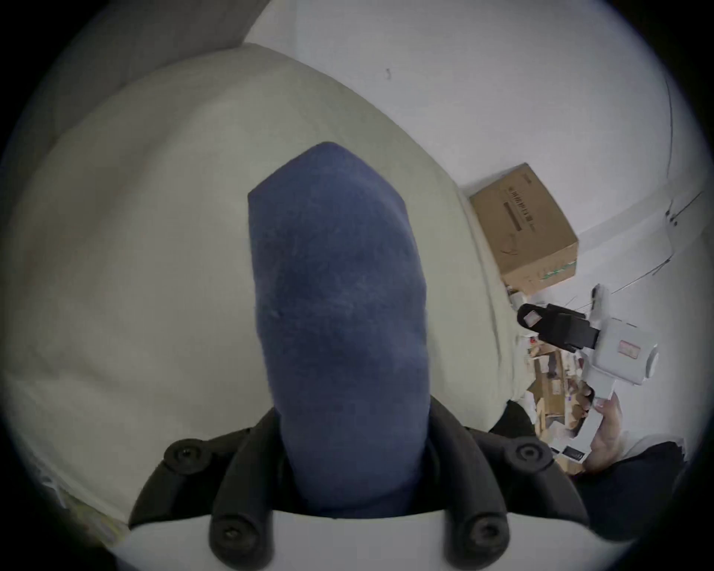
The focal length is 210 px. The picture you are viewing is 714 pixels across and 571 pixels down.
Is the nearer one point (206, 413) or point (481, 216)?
point (206, 413)

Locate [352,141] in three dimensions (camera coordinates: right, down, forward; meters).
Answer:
(-0.010, -0.317, 0.393)

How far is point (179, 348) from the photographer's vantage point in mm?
111

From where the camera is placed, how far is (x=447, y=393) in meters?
0.29

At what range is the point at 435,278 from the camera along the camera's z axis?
1.256ft

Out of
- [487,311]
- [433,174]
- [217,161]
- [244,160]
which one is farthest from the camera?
[433,174]

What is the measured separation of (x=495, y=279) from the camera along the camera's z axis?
803 millimetres

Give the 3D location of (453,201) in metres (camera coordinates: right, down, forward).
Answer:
(0.399, -0.355, 0.781)

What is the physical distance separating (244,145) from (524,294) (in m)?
1.62

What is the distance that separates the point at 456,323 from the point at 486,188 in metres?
1.22

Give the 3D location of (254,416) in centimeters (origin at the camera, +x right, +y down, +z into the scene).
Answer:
(-7.8, 9.8, 12.8)

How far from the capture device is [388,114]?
0.75 meters

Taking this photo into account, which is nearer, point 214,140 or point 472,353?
point 214,140

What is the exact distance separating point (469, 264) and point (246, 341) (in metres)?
0.61

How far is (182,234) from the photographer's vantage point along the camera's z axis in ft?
0.45

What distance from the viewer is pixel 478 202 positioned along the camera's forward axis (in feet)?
3.81

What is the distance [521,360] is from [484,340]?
22.40 inches

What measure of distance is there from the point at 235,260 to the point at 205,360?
0.286ft

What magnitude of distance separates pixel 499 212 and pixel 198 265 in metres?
1.39

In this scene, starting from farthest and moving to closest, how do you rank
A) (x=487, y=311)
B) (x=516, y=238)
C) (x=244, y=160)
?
1. (x=516, y=238)
2. (x=487, y=311)
3. (x=244, y=160)

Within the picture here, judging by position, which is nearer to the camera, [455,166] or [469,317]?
[469,317]

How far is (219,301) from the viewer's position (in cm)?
14.4

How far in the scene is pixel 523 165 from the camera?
0.92 metres
